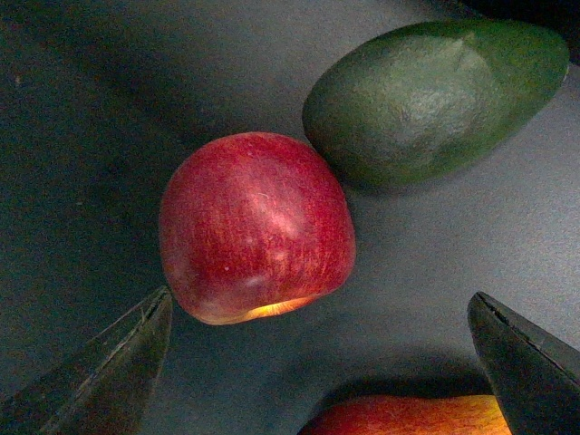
depth of the dark tabletop at [110, 109]
Use inches. Roughly is fine.
=> Roughly 8 inches.
Ranking the green avocado at [435, 91] and pixel [19, 290] by distance from the camera, which comes out farther?
=> Pixel [19, 290].
pixel [102, 43] further from lens than pixel [546, 87]
True or false?
=> True.
pixel [345, 69] or pixel [385, 342] nearer to camera
=> Pixel [345, 69].
Which sits closer to the camera, pixel [300, 14] or pixel [316, 197], in this frame?
=> Pixel [316, 197].
In three-dimensional space, how far apart are the dark tabletop at [110, 109] and the green avocado at [435, 91] in inches? Roughly is fine.
=> Roughly 7 inches.
